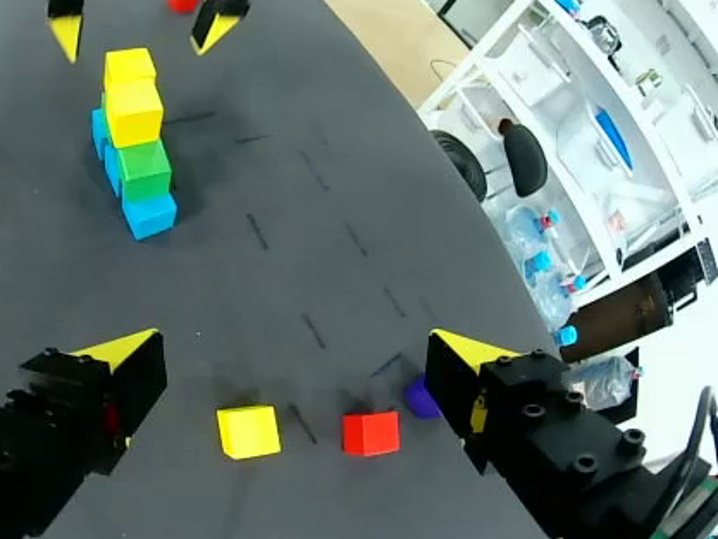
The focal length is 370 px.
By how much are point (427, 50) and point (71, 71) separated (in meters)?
2.510

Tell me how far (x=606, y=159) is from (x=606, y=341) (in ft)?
2.884

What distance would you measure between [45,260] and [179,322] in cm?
10.6

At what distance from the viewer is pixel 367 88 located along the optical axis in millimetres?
430

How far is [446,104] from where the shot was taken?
1.537 m

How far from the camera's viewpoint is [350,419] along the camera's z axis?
0.251 meters

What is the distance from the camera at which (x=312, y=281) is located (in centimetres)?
29.0

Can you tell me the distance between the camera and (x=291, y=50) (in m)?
0.384

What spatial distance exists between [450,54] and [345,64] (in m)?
2.477

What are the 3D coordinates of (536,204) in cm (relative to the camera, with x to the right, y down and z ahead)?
(74.0, -23.9, 136.4)

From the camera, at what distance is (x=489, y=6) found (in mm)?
2313

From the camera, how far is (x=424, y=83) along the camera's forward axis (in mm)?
1974

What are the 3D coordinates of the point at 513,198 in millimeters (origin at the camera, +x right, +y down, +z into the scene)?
(593, -244, 1276)

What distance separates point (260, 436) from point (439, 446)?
0.578 feet

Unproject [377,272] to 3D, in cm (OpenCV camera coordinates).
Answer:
(1.7, 0.3, 32.8)

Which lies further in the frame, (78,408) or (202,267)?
(202,267)

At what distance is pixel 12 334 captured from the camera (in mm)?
151

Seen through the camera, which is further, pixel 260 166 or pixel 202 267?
pixel 260 166

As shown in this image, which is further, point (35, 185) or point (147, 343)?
point (35, 185)

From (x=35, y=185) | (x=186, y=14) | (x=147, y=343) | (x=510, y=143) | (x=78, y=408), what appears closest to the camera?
(x=78, y=408)

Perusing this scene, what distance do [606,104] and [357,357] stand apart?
5.495 ft

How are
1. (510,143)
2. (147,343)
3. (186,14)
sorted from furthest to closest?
1. (510,143)
2. (186,14)
3. (147,343)

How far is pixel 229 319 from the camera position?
0.243 m
